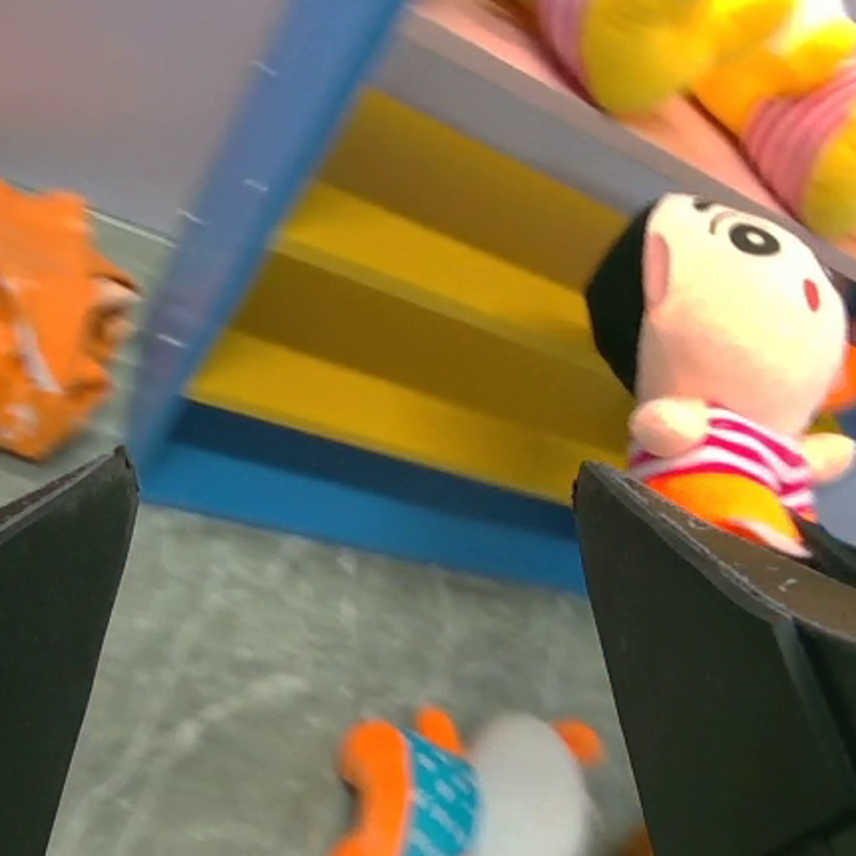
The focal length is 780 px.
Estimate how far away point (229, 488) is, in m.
0.61
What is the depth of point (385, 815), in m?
0.46
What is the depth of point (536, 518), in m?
0.77
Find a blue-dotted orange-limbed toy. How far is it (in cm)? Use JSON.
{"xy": [510, 795], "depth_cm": 50.2}
